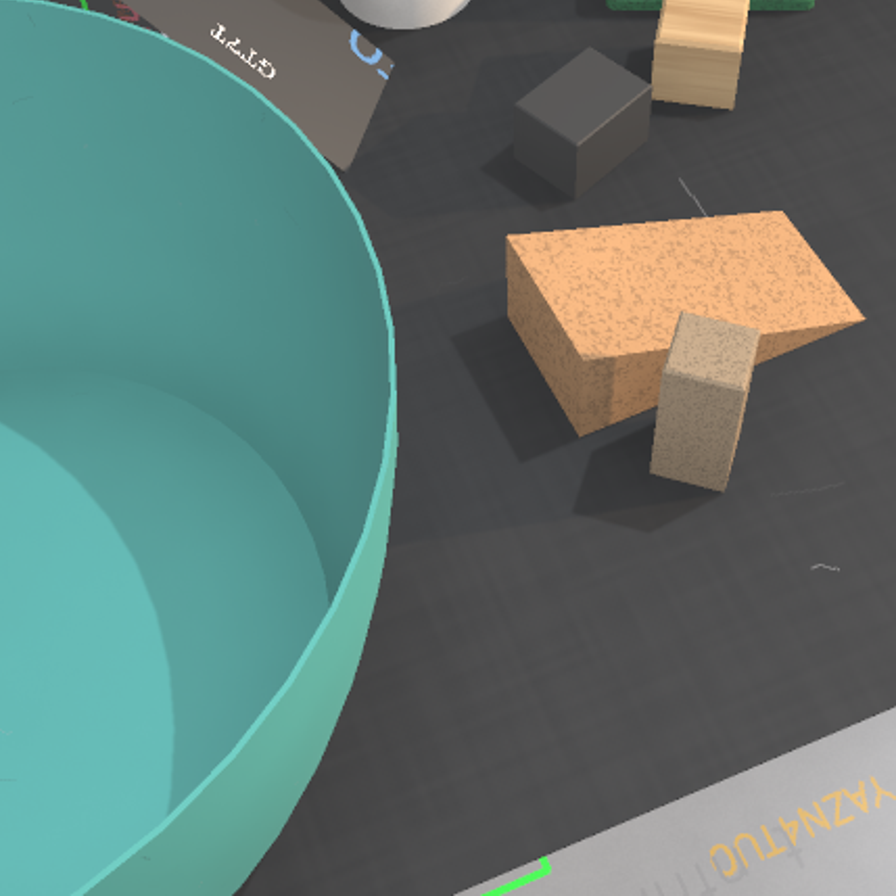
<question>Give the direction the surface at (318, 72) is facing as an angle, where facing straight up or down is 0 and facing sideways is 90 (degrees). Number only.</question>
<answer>42</answer>
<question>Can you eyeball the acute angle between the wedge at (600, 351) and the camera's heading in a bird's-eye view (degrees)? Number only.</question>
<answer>70</answer>
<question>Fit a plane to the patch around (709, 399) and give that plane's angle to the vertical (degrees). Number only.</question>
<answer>0</answer>
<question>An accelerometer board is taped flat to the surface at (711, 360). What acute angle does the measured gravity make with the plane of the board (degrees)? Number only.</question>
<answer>90</answer>
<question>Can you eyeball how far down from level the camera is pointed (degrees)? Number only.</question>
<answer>58</answer>
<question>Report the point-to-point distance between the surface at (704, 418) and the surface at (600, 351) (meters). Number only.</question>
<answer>0.03</answer>
